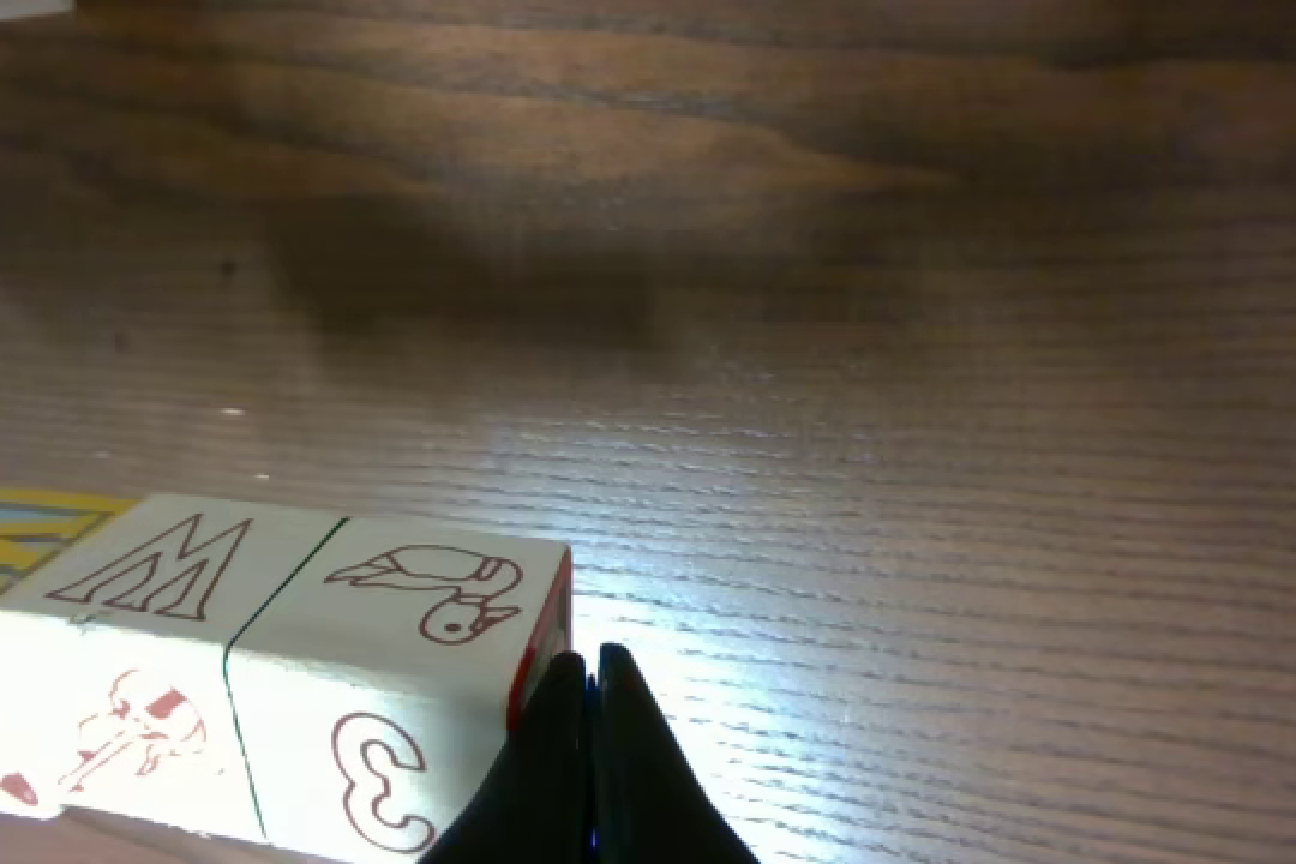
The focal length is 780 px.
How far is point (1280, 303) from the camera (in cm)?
13.4
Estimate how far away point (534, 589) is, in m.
0.090
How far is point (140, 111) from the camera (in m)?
0.192
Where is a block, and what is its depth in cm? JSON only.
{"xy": [402, 644], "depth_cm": 8.1}
